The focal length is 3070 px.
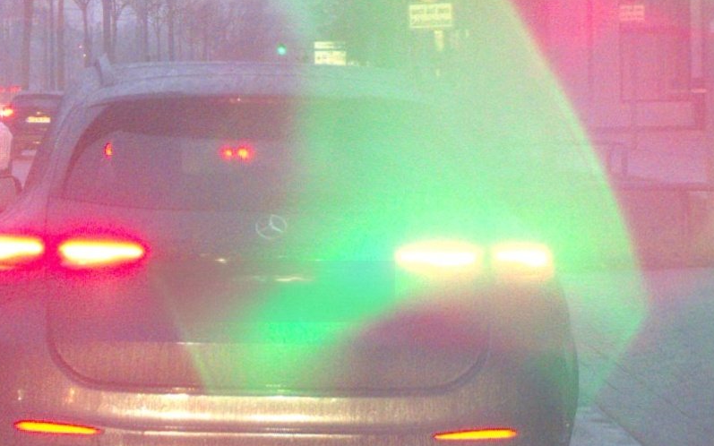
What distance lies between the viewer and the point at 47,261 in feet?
26.9

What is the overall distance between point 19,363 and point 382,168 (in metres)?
1.10

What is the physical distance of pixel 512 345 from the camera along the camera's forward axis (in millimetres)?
8289

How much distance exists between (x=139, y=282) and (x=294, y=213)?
452 mm

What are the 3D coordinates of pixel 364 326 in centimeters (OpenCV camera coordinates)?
(2, 28, 823)

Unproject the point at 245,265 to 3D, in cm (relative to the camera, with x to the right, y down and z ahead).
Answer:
(-30, 11, 823)

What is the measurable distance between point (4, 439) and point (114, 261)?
56 centimetres

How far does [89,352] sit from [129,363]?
0.11 m

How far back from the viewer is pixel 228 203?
821 cm

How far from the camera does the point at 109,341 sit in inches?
323

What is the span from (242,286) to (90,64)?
28.7 inches

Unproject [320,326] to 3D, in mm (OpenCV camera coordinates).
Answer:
(-99, 275, 8220)

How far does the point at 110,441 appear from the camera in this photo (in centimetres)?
819

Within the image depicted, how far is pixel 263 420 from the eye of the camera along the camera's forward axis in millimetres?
8206

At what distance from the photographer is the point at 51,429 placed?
8.19 m

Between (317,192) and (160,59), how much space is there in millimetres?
550

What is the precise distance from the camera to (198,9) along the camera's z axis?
8217 millimetres

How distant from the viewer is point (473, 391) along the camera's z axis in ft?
27.0
